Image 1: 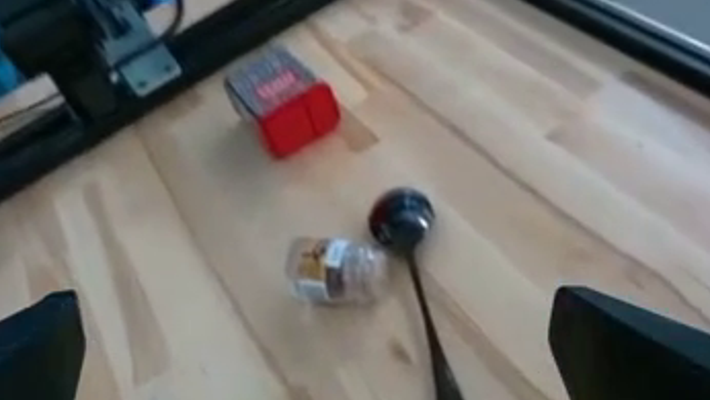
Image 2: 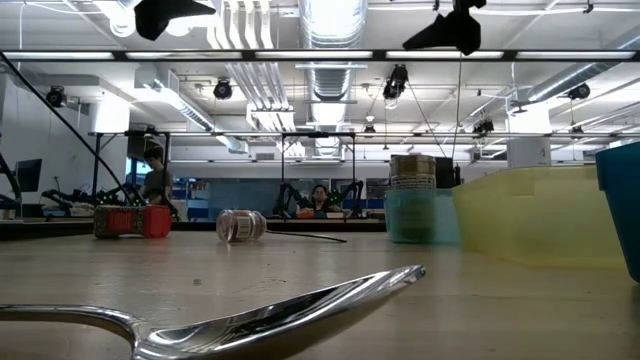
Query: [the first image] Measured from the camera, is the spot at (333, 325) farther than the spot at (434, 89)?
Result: No
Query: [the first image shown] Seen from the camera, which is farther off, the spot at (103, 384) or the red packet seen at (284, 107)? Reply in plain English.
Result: The red packet seen at (284, 107), by depth.
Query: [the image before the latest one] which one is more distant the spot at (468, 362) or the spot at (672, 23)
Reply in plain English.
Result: The farther one is the spot at (672, 23).
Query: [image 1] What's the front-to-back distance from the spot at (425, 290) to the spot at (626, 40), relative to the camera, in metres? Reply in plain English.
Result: That's about 0.088 meters.
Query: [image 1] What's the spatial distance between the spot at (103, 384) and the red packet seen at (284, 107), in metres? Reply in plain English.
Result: My estimate is 0.247 meters.
